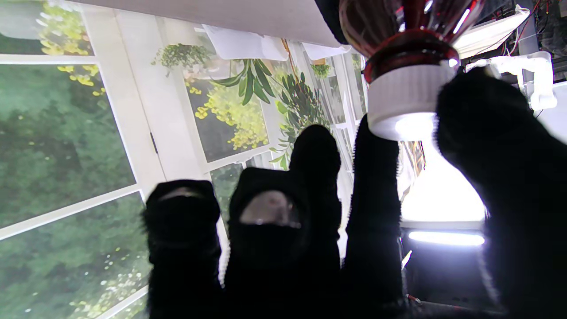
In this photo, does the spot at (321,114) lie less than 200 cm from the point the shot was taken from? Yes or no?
yes
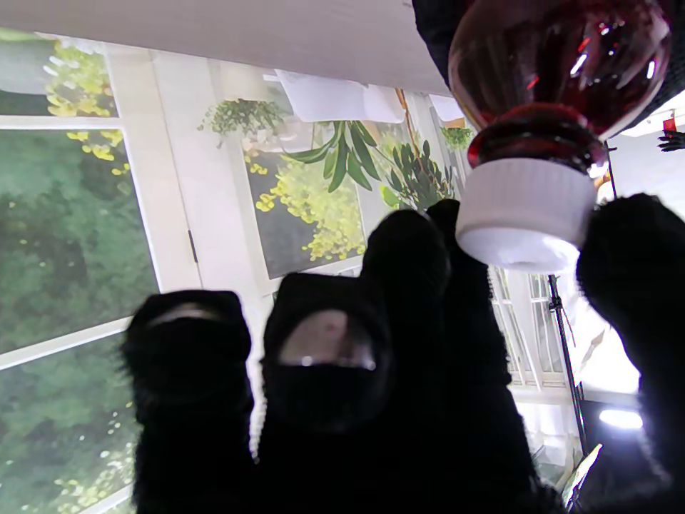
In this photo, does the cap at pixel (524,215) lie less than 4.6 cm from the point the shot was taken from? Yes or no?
no
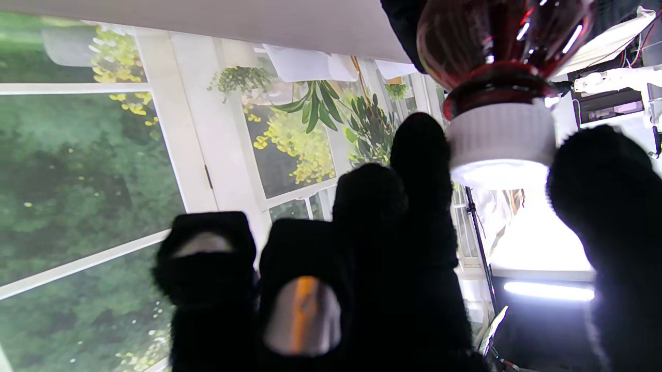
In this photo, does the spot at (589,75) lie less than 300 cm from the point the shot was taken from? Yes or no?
yes
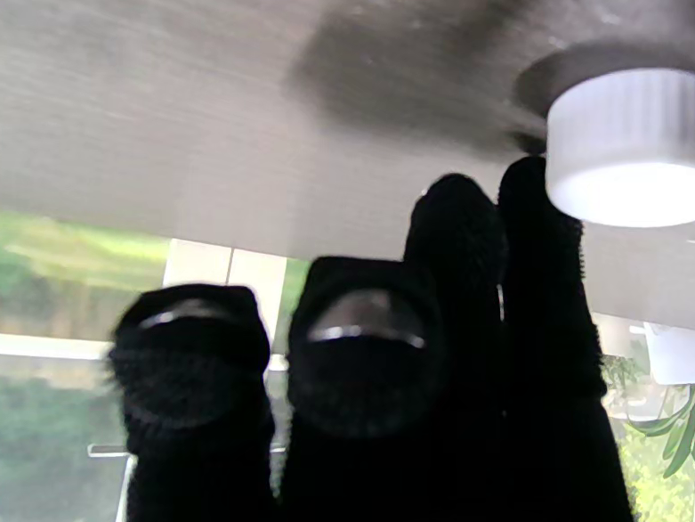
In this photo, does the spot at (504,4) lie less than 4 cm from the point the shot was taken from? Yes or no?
no
